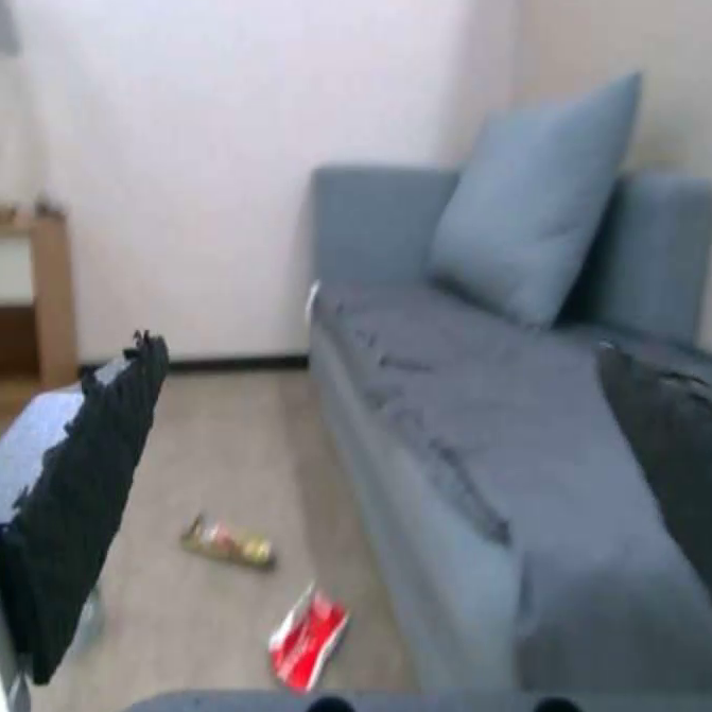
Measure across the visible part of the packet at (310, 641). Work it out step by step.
Actual size ≈ 9.4 cm
Endpoints: (280, 625), (331, 653)
Size in the image = sqrt((331 - 280)^2 + (653 - 625)^2) = 58 px
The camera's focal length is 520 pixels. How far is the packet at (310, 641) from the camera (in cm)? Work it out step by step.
Distance from the camera = focal length * actual size / size in the image = 520 * 9.4 / 58 = 84.3 cm
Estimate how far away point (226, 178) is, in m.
1.796
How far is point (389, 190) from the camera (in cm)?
174.7
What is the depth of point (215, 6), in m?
1.688
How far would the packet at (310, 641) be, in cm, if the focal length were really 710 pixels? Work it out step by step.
Distance from the camera = focal length * actual size / size in the image = 710 * 9.4 / 58 = 115.1 cm
